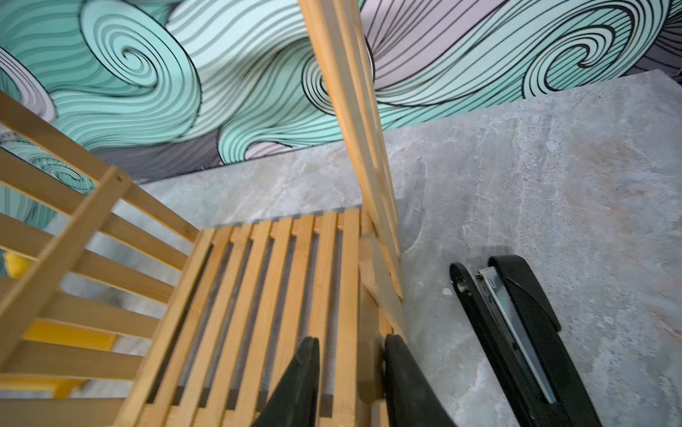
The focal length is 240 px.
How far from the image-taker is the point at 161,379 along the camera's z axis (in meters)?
0.253

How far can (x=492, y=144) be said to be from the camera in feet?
1.039

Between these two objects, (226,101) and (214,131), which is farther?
(214,131)

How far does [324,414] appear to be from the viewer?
19.7cm

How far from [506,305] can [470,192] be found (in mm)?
131

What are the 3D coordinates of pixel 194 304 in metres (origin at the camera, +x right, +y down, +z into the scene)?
(-0.181, 0.104, 0.284)

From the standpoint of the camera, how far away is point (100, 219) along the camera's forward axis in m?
0.236

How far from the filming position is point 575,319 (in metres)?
0.200

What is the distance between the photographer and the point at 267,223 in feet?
1.051

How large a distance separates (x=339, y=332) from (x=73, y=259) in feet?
0.814

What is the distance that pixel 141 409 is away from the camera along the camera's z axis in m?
0.235

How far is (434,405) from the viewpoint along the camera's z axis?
6.3cm

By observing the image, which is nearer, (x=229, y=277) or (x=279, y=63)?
(x=229, y=277)

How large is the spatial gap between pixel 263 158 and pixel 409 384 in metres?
0.424

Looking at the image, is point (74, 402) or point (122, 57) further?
point (122, 57)

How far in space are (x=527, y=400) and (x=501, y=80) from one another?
1.203ft

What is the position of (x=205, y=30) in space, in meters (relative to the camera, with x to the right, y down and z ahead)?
(-0.195, -0.230, 0.327)

